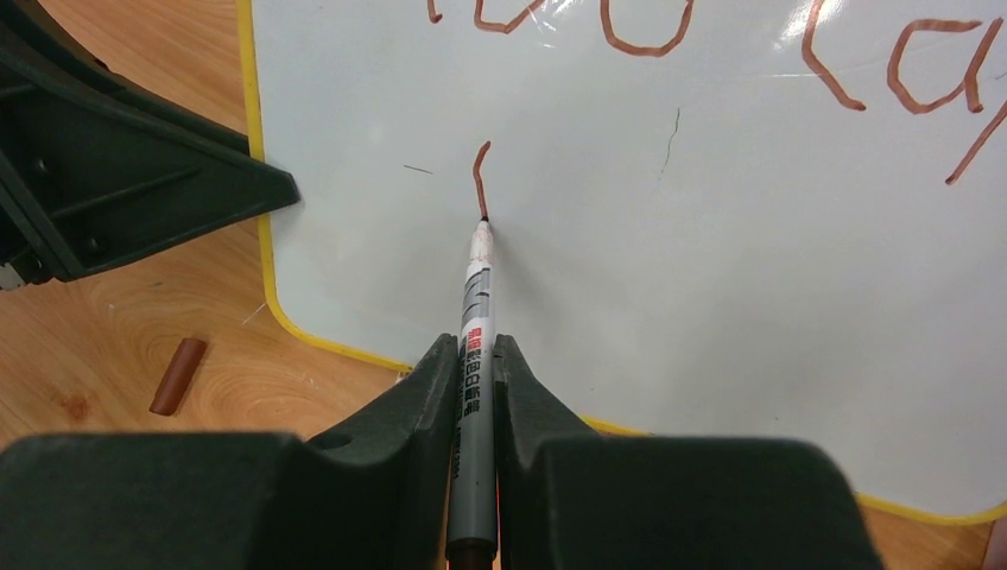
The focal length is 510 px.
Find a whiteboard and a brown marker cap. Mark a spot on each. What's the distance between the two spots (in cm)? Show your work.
Whiteboard: at (749, 285), depth ≈ 19.1 cm
Brown marker cap: at (190, 349), depth ≈ 27.4 cm
Offset across the image ≈ 26.4 cm
Depth offset = 27.4 − 19.1 = 8.3 cm
Distance = √(offset across the image² + depth offset²) = √(26.4² + 8.3²) = 27.7 cm
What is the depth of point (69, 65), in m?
0.182
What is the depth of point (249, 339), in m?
0.284
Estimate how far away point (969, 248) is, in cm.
16.9
